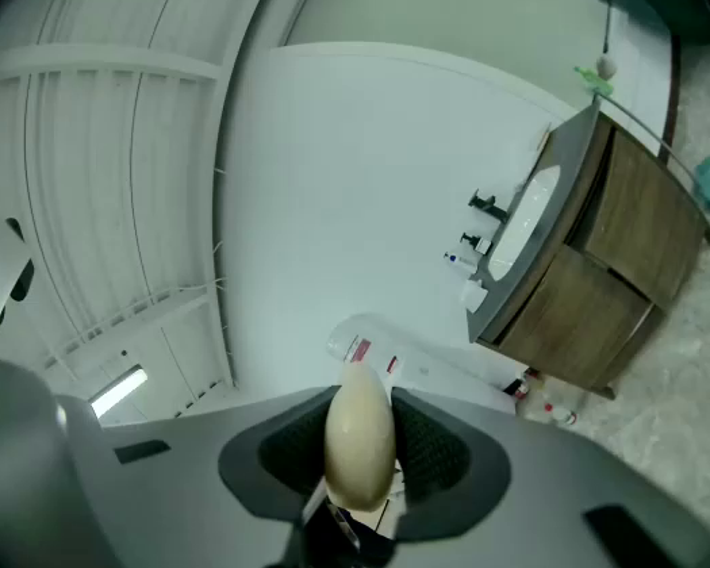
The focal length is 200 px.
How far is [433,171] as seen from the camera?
2.864 ft

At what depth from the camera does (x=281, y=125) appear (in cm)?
111.3

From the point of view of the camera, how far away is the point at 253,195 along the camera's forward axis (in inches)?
55.74

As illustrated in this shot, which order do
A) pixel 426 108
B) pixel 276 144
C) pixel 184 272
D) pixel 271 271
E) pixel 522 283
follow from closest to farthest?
1. pixel 522 283
2. pixel 426 108
3. pixel 276 144
4. pixel 271 271
5. pixel 184 272

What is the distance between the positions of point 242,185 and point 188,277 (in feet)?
3.930

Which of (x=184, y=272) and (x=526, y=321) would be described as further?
(x=184, y=272)

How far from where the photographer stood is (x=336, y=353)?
4.120 ft

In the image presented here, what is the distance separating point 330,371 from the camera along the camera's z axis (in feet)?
5.750

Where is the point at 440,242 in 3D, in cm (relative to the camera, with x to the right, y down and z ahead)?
(43.1, -21.3, 98.1)

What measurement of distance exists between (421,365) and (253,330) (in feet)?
5.885

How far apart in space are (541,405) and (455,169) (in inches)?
54.33

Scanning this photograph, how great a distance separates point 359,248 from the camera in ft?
3.915

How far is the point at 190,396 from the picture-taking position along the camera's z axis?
2388 mm

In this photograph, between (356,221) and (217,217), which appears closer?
(356,221)

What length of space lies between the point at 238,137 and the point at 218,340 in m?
2.296

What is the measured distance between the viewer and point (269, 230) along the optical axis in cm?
146.2

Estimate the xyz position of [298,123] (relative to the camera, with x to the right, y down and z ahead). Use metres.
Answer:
(-0.356, -0.985, 1.066)

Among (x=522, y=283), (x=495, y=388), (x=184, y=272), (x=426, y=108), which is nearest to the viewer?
(x=522, y=283)

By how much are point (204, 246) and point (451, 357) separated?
7.328ft

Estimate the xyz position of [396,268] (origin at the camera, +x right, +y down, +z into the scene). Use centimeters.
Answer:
(23.6, -8.9, 113.5)

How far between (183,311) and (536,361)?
8.903ft

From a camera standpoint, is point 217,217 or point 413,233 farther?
point 217,217

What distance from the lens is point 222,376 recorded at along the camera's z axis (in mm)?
2907
